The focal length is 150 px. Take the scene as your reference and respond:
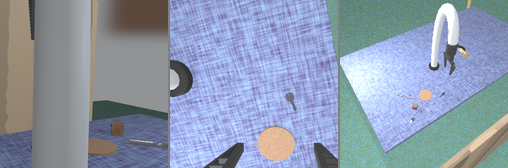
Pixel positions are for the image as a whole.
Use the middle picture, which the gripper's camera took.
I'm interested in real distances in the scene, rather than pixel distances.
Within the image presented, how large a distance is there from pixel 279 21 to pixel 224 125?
29.7cm

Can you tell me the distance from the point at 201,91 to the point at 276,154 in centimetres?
25.4

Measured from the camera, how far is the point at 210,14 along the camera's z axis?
39.0 centimetres

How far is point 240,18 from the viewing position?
1.219 feet

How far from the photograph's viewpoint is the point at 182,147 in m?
0.466

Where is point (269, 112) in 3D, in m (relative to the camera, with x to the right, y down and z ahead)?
(0.043, 0.075, 0.383)

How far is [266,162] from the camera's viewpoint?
0.405 m

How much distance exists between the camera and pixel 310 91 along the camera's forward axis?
34.6 cm

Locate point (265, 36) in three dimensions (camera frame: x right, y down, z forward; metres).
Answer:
(0.031, -0.110, 0.360)

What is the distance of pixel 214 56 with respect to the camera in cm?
40.1

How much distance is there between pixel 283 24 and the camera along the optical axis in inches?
13.58

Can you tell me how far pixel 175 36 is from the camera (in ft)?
1.383
